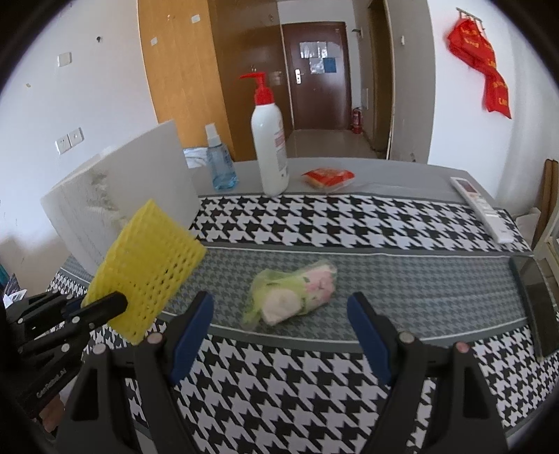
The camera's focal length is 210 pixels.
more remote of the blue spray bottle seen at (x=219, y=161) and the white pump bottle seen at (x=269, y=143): blue spray bottle
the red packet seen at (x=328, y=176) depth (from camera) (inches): 13.1
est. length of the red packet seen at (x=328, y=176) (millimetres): 82
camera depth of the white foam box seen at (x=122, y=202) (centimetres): 17.0
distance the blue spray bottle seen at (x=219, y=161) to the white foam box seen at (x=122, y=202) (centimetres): 21.6
